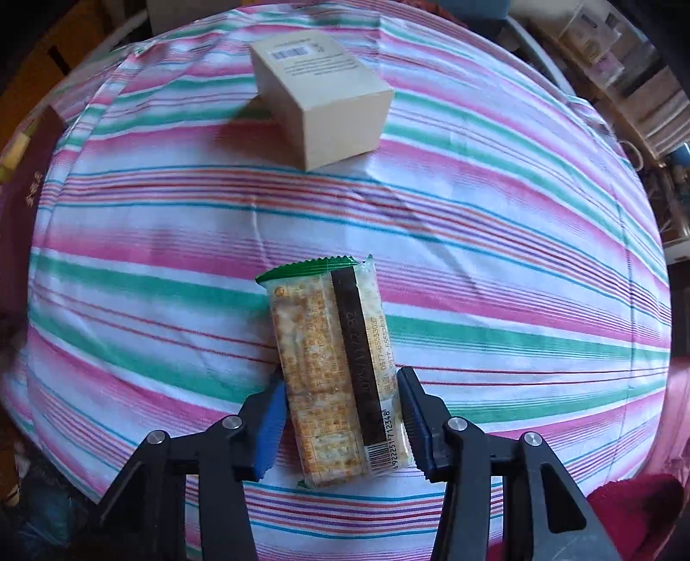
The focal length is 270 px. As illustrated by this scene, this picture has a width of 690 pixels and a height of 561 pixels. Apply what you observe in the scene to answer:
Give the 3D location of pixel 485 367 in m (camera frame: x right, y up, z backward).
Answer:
(0.082, -0.038, -0.136)

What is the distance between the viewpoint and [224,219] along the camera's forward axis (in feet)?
0.44

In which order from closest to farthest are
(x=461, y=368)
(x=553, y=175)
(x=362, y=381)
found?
(x=362, y=381)
(x=461, y=368)
(x=553, y=175)

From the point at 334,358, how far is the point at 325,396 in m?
0.02

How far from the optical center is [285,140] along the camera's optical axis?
0.480ft

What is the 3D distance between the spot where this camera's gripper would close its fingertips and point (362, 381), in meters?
0.02

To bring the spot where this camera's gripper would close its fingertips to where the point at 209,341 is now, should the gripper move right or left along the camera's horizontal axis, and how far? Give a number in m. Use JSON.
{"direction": "left", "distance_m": 0.070}

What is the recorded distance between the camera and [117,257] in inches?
4.84

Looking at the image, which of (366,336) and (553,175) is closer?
(366,336)

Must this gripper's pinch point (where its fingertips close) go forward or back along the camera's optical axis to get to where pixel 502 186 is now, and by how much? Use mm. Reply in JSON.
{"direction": "forward", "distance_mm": 28}

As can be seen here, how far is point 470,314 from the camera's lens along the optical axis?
140 mm

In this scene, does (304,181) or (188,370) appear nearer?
(188,370)

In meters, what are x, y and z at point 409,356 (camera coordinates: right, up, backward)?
(0.034, -0.028, -0.133)

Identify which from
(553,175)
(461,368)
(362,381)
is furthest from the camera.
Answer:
(553,175)

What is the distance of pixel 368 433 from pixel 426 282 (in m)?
0.08

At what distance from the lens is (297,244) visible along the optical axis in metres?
0.14

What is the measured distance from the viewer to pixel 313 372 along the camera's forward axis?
0.347ft

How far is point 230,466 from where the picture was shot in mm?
58

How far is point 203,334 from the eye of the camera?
0.12m

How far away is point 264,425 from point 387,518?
0.349ft

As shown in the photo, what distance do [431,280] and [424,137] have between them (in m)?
0.11

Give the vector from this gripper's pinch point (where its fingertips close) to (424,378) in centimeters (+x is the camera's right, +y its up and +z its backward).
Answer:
(4.2, -0.4, -0.3)

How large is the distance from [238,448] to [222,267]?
95 mm

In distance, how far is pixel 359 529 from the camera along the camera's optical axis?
0.368ft

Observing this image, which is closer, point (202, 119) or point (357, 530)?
point (357, 530)

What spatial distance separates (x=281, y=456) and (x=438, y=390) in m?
0.09

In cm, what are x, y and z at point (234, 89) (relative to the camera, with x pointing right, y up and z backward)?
(-8.8, 17.1, -14.8)
